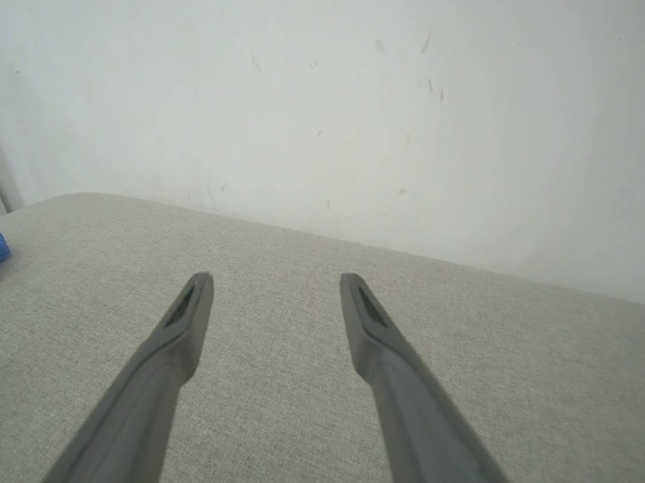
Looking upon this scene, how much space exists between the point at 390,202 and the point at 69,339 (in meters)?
0.50

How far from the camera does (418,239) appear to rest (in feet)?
2.01

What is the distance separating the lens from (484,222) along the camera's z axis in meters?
0.57

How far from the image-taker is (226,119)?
60.5 centimetres

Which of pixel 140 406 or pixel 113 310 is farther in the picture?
pixel 113 310

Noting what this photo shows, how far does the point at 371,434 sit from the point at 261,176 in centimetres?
50.9

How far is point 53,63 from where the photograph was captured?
651mm

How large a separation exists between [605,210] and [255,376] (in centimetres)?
53.8

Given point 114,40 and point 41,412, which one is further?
point 114,40

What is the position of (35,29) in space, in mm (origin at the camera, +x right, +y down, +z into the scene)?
(-618, -465, 621)

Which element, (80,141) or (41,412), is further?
(80,141)

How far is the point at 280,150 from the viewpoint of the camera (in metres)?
0.60

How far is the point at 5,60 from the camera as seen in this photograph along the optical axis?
2.242 ft

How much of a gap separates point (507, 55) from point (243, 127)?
1.362ft

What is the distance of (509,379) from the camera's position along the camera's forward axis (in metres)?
0.29

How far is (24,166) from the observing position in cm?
84.8

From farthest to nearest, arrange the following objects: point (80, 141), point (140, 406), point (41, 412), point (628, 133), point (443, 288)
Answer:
1. point (80, 141)
2. point (628, 133)
3. point (443, 288)
4. point (41, 412)
5. point (140, 406)

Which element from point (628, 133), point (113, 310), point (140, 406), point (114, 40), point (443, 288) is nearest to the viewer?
point (140, 406)

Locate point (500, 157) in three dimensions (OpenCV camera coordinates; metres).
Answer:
(0.257, -0.122, 0.513)

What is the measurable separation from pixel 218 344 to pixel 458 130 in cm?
44.7

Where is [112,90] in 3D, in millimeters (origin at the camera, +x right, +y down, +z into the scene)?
(-444, -322, 644)

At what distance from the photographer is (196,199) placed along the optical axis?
28.36 inches

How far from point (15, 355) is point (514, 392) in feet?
1.37
